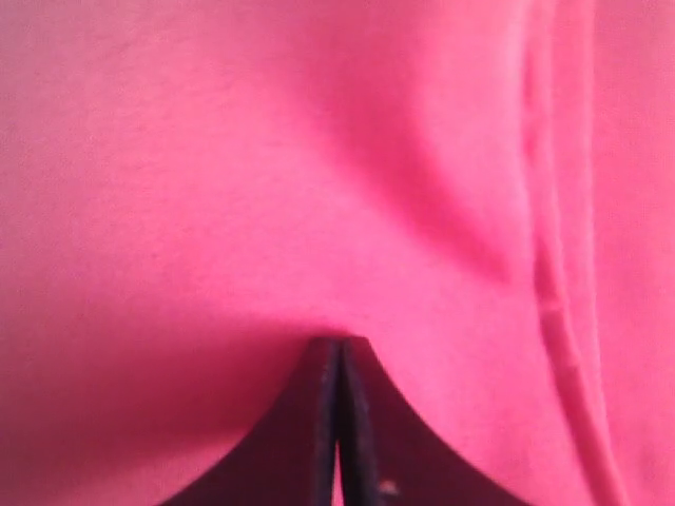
(1) Need depth of pixel x=276, y=140 from the camera.
Solution: 10.8 centimetres
(2) Need depth of pixel x=196, y=208 from the camera.
Solution: 10.3 centimetres
(3) Need depth of pixel x=136, y=208 from the camera.
Solution: 9.9 centimetres
(4) Need depth of pixel x=259, y=361 from the camera.
Solution: 10.8 centimetres
(5) Need depth of pixel x=185, y=454 from the camera.
Solution: 10.3 centimetres
(6) Need depth of pixel x=167, y=338 from the camera.
Solution: 10.2 centimetres
(7) What is the depth value of pixel x=75, y=229?
Solution: 9.6 centimetres
(8) If you stretched a string from pixel x=259, y=361 straight to pixel x=185, y=454, how long would it be?
Solution: 2.3 centimetres
